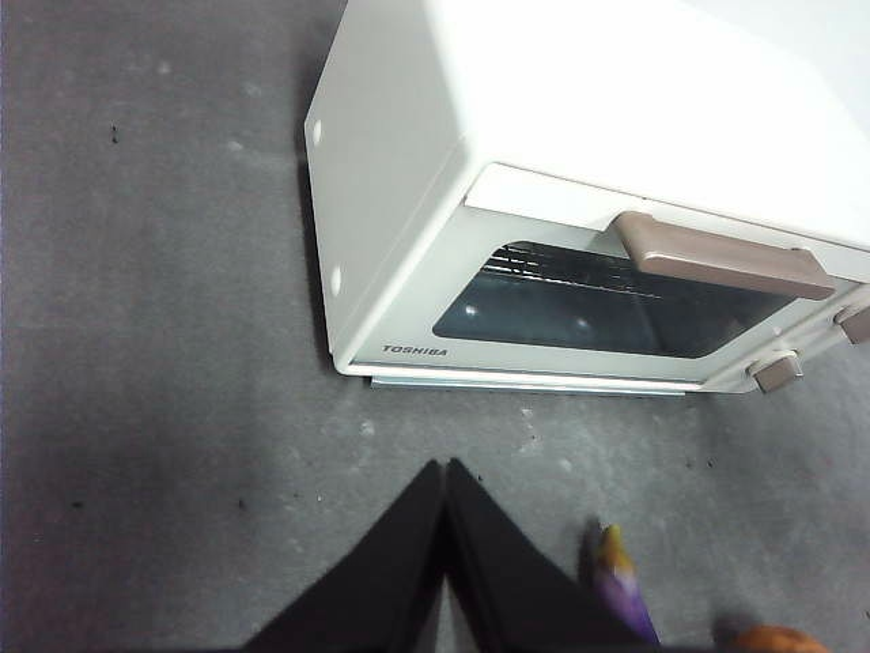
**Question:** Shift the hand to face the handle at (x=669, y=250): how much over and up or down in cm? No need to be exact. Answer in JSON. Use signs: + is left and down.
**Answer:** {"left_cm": -10, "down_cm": -1}

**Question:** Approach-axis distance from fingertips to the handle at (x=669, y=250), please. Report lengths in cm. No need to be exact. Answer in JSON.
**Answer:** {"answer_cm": 16}

